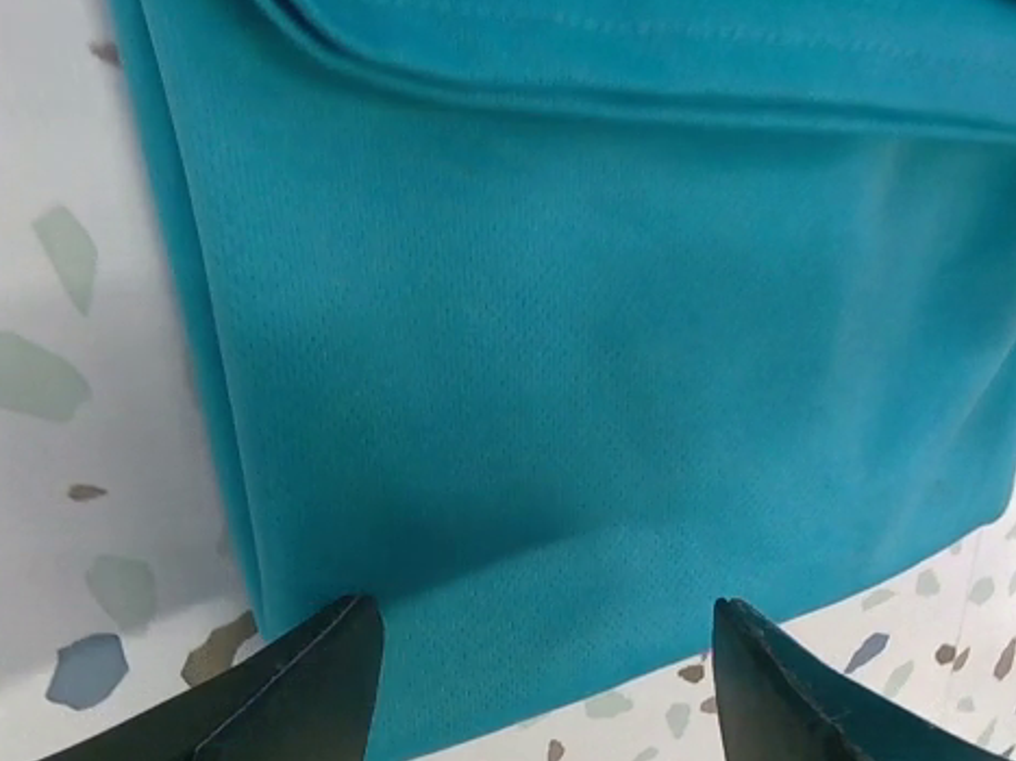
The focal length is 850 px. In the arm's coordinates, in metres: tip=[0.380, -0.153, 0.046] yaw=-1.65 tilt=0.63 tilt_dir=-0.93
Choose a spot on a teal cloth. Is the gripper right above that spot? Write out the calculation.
Teal cloth: pixel (616, 270)
Spot straight below the gripper: (497, 560)
Gap right in the picture ~ 0.026 m
Gap up in the picture ~ 0.054 m
Picture right, in the arm's axes = (cos(yaw), sin(yaw)) = (cos(-1.65), sin(-1.65)) = (-0.079, -0.997)
Picture up, in the arm's axes = (-sin(yaw), cos(yaw)) = (0.997, -0.079)
Move = gap right * picture right + gap up * picture up = 0.026 * (-0.079, -0.997) + 0.054 * (0.997, -0.079) = (0.052, -0.030) m
Target = tip + move = (0.380, -0.153) + (0.052, -0.030) = (0.432, -0.183) m
Distance to move = sqrt(0.052**2 + (-0.030)**2) = 0.060 m
Lined up (within 0.02 m)? 0.060 >= 0.02, so no
